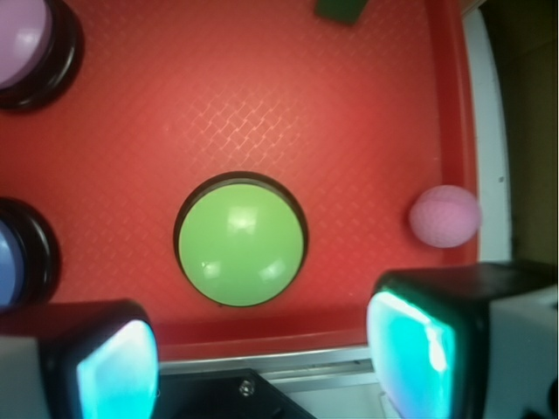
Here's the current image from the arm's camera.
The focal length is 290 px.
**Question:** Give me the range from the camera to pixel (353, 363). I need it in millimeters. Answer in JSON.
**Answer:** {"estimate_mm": 197}

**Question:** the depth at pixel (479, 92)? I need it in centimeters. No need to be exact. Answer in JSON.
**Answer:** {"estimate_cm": 21}

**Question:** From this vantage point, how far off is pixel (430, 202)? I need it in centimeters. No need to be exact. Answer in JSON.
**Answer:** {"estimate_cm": 18}

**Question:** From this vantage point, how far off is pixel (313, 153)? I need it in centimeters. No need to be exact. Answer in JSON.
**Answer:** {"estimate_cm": 20}

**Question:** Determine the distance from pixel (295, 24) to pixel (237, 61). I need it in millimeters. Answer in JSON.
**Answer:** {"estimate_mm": 48}

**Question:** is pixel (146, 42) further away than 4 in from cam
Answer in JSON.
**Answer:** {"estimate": true}

